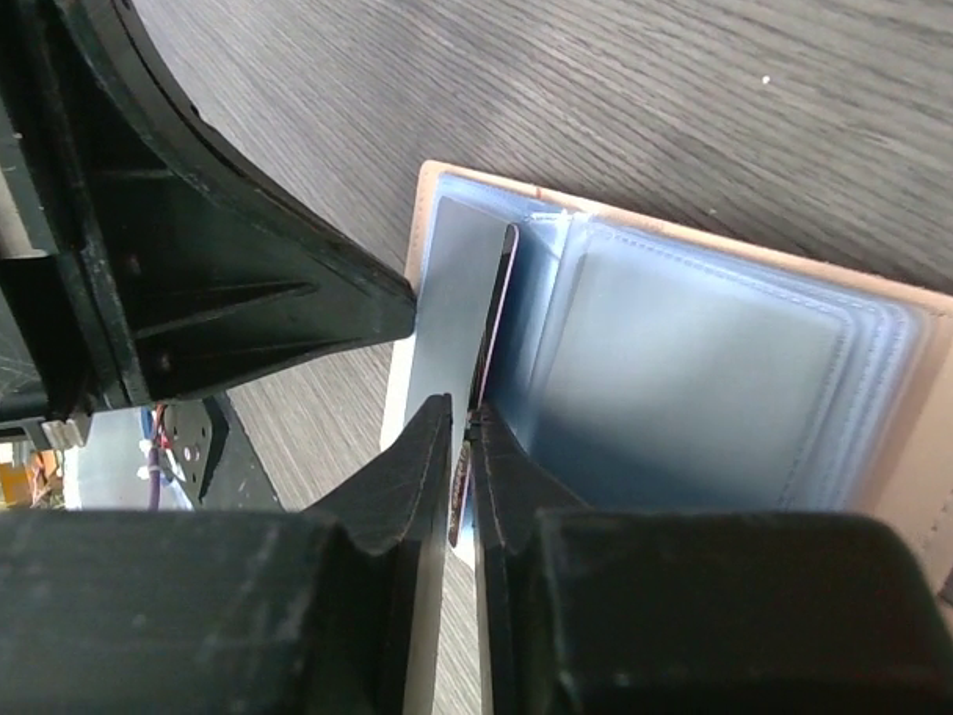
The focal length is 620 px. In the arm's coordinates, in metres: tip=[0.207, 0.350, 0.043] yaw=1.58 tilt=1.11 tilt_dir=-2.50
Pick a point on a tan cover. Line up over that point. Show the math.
Tan cover: at (914, 491)
Where the gripper would land: (533, 401)
Error right in the picture ≈ 0.090 m
Error up in the picture ≈ -0.001 m
Picture right, in the arm's axes = (cos(yaw), sin(yaw)) = (cos(1.58), sin(1.58)) = (-0.009, 1.000)
Picture up, in the arm's axes = (-sin(yaw), cos(yaw)) = (-1.000, -0.009)
Move = error right * picture right + error up * picture up = 0.090 * (-0.009, 1.000) + (-0.001) * (-1.000, -0.009) = (0.000, 0.090) m
New position = tip + move = (0.207, 0.350) + (0.000, 0.090) = (0.207, 0.440) m
Distance to move = sqrt(0.000^2 + 0.090^2) = 0.090 m
Lined up already (within 0.02 m)? 0.090 >= 0.02, so no
